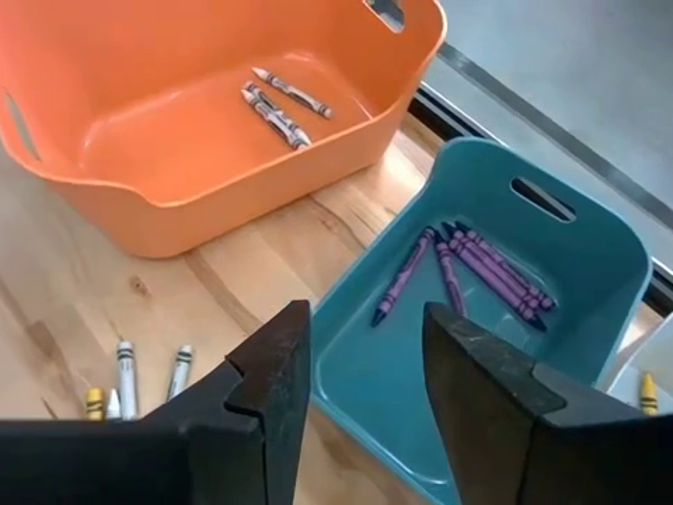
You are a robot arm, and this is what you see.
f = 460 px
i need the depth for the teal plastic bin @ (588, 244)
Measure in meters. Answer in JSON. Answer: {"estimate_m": 0.297}
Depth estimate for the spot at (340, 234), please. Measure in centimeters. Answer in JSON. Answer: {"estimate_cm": 35.0}
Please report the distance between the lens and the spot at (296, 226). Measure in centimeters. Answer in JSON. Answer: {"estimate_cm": 35.0}
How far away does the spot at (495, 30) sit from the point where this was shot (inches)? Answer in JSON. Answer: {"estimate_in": 74.5}
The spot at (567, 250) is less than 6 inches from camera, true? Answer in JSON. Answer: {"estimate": false}
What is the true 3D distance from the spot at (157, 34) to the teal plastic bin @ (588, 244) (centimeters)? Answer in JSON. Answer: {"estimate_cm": 35.8}
